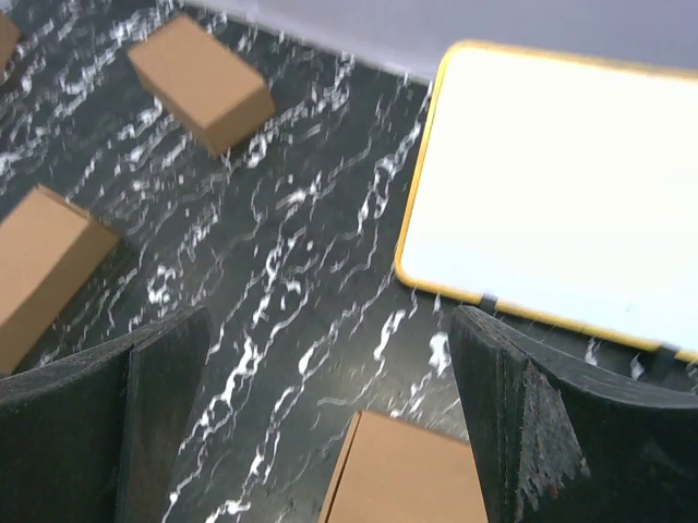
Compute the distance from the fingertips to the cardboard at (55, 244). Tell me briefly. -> I'd put it at 16.4 in.
